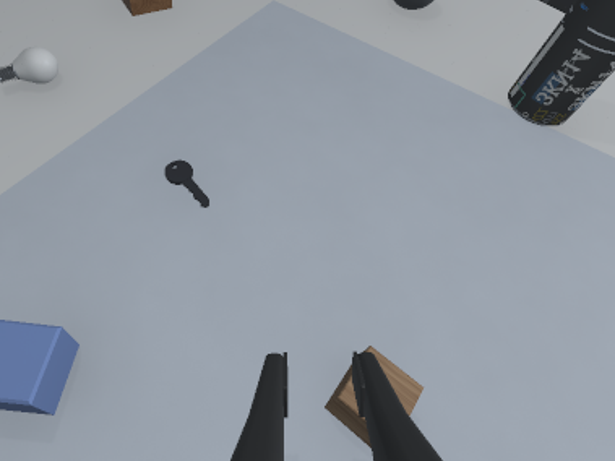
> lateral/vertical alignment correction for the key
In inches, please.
Left: 3.1in and up: 1.2in.
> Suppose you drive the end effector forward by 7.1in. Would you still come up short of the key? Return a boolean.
False
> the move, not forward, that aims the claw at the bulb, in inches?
Left: 7.7in and up: 3.9in.
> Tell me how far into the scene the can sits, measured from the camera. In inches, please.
11.0in.
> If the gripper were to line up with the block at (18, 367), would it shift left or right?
Left.
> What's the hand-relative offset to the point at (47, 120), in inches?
Left: 7.2in, up: 2.5in and forward: 6.6in.
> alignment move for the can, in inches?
Right: 8.1in and up: 5.0in.
